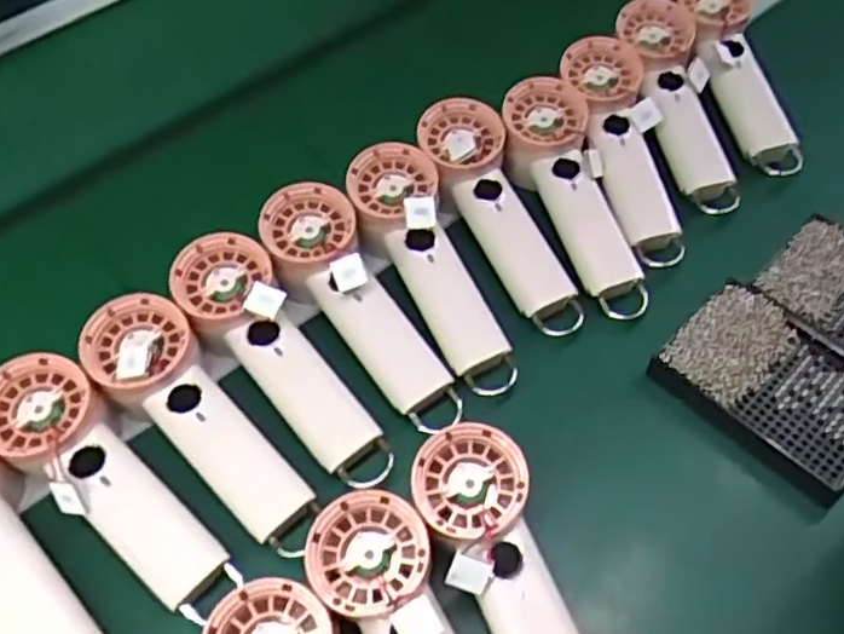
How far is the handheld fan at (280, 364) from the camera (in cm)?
48.9
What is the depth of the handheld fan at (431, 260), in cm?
52.5
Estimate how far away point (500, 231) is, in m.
0.541
